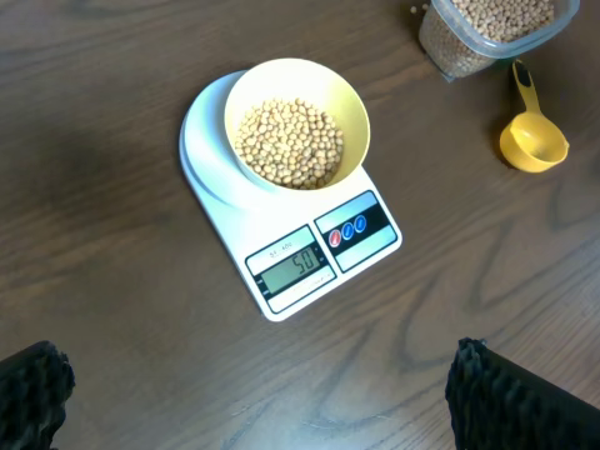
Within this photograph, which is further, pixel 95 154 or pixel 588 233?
pixel 588 233

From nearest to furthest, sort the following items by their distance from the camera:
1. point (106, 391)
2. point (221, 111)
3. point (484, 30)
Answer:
point (106, 391), point (221, 111), point (484, 30)

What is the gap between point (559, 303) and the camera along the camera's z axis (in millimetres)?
438

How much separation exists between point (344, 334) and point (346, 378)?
3.8 centimetres

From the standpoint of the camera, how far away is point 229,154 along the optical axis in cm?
35.3

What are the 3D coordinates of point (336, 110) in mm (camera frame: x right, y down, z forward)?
(32, -102, 367)

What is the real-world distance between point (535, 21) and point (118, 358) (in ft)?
1.801

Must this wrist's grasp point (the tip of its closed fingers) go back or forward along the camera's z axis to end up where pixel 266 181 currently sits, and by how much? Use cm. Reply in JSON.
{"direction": "forward", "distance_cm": 21.8}

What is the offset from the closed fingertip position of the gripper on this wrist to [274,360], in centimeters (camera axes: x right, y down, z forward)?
(-1.3, 8.4, 25.8)

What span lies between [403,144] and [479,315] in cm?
18.9

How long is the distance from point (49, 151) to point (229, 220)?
18.1 cm

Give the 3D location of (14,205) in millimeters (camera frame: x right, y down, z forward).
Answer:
(-251, -17, 334)

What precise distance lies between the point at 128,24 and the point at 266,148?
21.6 centimetres

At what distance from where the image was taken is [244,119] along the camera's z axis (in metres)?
0.356

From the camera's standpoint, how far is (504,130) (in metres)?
0.452

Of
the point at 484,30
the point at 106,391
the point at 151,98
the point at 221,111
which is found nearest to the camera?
the point at 106,391

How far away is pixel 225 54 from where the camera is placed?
0.426 meters

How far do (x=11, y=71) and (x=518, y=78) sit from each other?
1.789 ft

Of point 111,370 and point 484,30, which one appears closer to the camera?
point 111,370

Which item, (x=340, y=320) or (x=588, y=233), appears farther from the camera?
(x=588, y=233)

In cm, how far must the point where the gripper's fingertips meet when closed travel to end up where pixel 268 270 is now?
25.9

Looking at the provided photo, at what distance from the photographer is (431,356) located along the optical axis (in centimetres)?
38.8

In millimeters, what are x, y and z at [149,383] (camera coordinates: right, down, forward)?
(-124, 130, 323)

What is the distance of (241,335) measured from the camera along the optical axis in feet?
1.153

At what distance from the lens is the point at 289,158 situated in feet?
1.157

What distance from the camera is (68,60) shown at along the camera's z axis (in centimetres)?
38.3

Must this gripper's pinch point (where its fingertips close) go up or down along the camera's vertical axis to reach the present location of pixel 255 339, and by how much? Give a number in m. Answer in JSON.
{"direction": "down", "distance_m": 0.066}
